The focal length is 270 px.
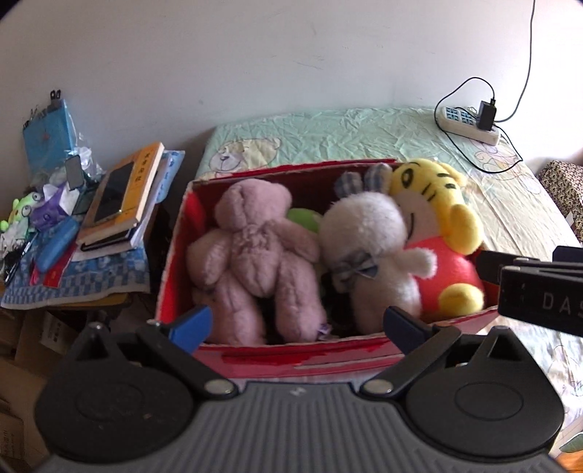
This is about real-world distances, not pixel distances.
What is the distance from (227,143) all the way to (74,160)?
41.5 centimetres

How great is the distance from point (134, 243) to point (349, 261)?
37.8 cm

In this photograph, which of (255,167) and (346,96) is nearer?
(255,167)

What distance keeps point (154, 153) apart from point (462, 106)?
832mm

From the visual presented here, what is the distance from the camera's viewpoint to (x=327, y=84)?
0.584 metres

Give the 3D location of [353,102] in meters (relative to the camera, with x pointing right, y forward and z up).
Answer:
(0.135, 0.625, 0.359)

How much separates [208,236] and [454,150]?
537 millimetres

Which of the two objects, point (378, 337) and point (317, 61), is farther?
point (317, 61)

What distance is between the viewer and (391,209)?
0.681 feet

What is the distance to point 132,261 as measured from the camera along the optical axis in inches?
15.72

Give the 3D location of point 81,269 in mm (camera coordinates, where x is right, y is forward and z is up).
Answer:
(-428, 397, -55)

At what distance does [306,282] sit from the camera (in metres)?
0.208

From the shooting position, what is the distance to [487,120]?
1.568 feet

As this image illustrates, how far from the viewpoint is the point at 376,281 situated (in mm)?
204

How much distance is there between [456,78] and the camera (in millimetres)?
552

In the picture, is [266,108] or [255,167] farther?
[266,108]

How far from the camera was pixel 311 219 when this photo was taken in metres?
0.257

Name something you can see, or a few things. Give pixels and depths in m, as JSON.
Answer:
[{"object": "yellow tiger plush", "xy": [437, 226], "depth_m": 0.214}, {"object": "pink teddy bear", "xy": [251, 262], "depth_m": 0.206}, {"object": "red cardboard box", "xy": [254, 358], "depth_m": 0.181}, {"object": "white plush rabbit", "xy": [368, 254], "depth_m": 0.206}, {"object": "cluttered side stand", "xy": [73, 284], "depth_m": 0.382}]
